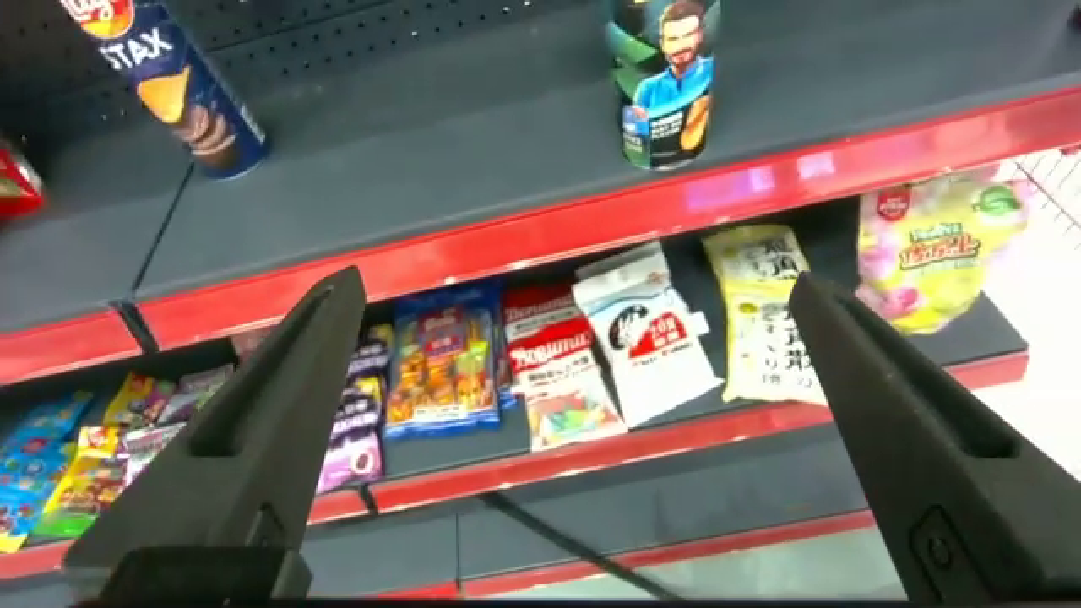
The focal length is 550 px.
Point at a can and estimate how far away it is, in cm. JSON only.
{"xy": [147, 49], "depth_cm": 41.1}
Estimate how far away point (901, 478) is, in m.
0.089
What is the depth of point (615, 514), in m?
1.031
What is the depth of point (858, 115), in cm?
37.2
